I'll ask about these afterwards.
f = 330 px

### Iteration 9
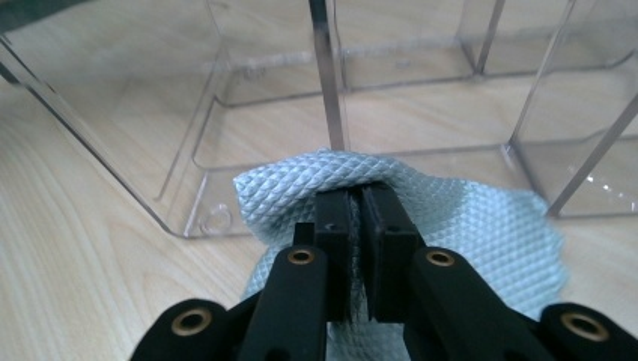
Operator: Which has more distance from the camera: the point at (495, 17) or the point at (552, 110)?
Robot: point at (495, 17)

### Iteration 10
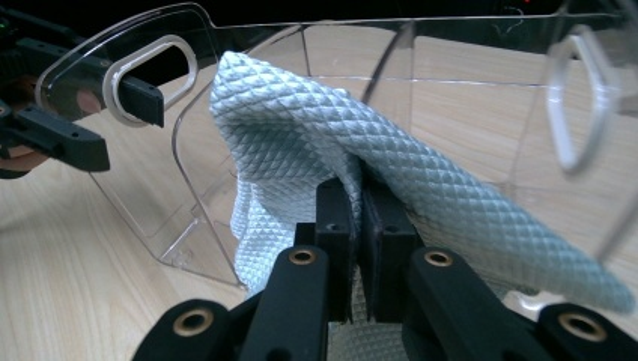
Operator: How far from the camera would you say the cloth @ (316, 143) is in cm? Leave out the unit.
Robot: 9.3
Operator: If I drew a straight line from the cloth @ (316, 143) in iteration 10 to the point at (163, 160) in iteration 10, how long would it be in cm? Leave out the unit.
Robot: 31.2
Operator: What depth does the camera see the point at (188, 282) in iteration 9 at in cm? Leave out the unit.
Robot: 13.6

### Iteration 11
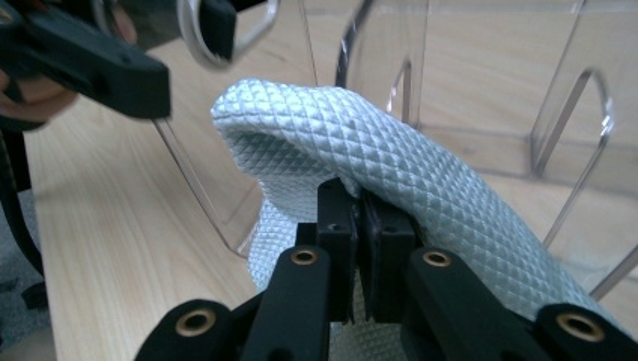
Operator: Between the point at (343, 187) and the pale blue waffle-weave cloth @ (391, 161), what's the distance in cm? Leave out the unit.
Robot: 1.9
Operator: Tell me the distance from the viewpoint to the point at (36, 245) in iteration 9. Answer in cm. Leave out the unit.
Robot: 15.9
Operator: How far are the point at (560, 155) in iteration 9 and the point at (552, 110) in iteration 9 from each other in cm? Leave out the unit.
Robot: 3.4
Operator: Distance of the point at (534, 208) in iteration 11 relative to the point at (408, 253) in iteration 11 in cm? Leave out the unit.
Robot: 15.6
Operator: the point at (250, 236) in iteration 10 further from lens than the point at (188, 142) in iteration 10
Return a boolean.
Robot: False
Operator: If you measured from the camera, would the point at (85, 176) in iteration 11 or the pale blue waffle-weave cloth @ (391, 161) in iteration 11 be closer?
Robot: pale blue waffle-weave cloth @ (391, 161) in iteration 11
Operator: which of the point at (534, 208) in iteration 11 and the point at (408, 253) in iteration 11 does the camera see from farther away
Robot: point at (534, 208) in iteration 11
